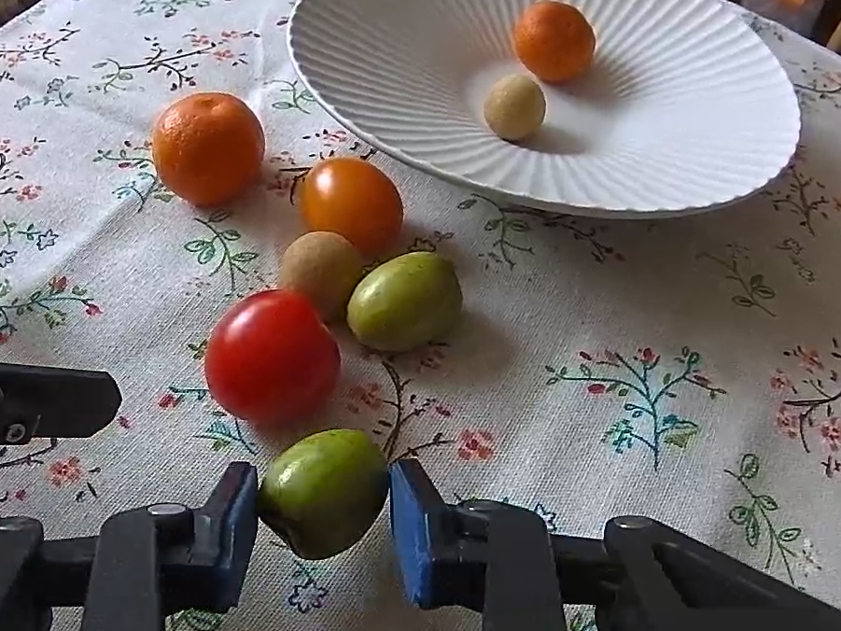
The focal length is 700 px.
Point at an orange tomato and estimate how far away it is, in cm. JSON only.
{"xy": [352, 205], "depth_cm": 21.9}
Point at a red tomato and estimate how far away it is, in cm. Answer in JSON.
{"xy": [273, 355], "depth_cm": 18.0}
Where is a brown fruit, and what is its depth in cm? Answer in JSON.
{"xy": [321, 269], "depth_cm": 20.7}
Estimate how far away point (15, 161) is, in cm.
27.9
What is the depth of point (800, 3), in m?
0.861
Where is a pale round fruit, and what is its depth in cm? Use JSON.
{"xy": [512, 107], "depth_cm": 24.6}
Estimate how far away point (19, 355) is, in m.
0.213
